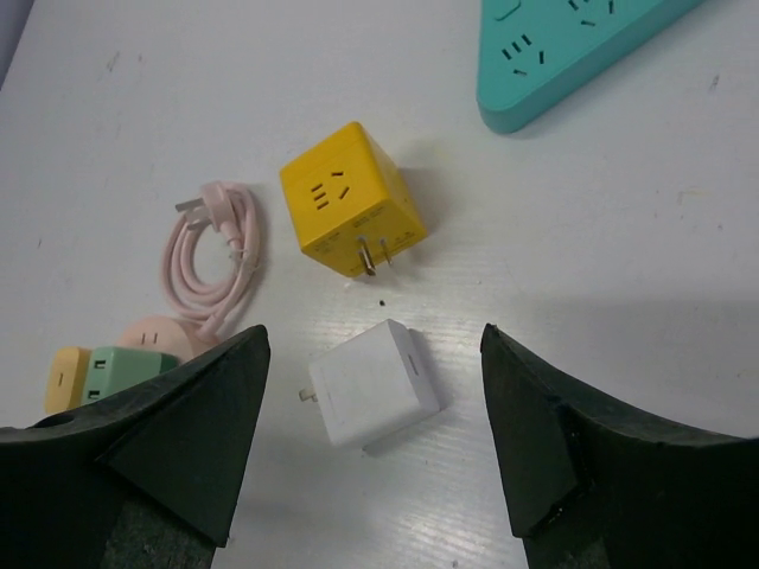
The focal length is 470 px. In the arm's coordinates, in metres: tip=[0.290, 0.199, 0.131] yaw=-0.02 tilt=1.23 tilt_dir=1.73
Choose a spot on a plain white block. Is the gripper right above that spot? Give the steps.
Plain white block: at (374, 381)
Going straight down, the gripper lands at: (481, 378)
Error right in the image ≈ -0.048 m
Error up in the image ≈ -0.002 m
Image right, in the arm's axes = (cos(yaw), sin(yaw)) = (cos(-0.02), sin(-0.02)) = (1.000, -0.020)
Image up, in the arm's axes = (-sin(yaw), cos(yaw)) = (0.020, 1.000)
Move = error right × image right + error up × image up = -0.048 × (1.000, -0.020) + (-0.002) × (0.020, 1.000) = (-0.048, -0.001) m
New position = tip + move = (0.290, 0.199) + (-0.048, -0.001) = (0.242, 0.198) m
Length of the move = √((-0.048)² + (-0.001)²) = 0.048 m
Lined up (within 0.02 m)? 0.048 ≥ 0.02, so no
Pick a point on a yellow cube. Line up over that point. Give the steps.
Yellow cube: at (350, 202)
Going straight down, the gripper lands at: (481, 378)
Error right in the image ≈ -0.048 m
Error up in the image ≈ 0.089 m
Image right, in the arm's axes = (cos(yaw), sin(yaw)) = (cos(-0.02), sin(-0.02)) = (1.000, -0.020)
Image up, in the arm's axes = (-sin(yaw), cos(yaw)) = (0.020, 1.000)
Move = error right × image right + error up × image up = -0.048 × (1.000, -0.020) + 0.089 × (0.020, 1.000) = (-0.046, 0.090) m
New position = tip + move = (0.290, 0.199) + (-0.046, 0.090) = (0.244, 0.289) m
Length of the move = √((-0.046)² + 0.090²) = 0.101 m
Lined up before moving (within 0.02 m)? 0.101 ≥ 0.02, so no
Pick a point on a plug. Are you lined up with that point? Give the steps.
Plug: at (119, 370)
Going straight down, the gripper lands at: (481, 378)
Error right in the image ≈ -0.199 m
Error up in the image ≈ 0.006 m
Image right, in the arm's axes = (cos(yaw), sin(yaw)) = (cos(-0.02), sin(-0.02)) = (1.000, -0.020)
Image up, in the arm's axes = (-sin(yaw), cos(yaw)) = (0.020, 1.000)
Move = error right × image right + error up × image up = -0.199 × (1.000, -0.020) + 0.006 × (0.020, 1.000) = (-0.199, 0.010) m
New position = tip + move = (0.290, 0.199) + (-0.199, 0.010) = (0.091, 0.209) m
Length of the move = √((-0.199)² + 0.010²) = 0.199 m
Lined up (within 0.02 m)? 0.199 ≥ 0.02, so no
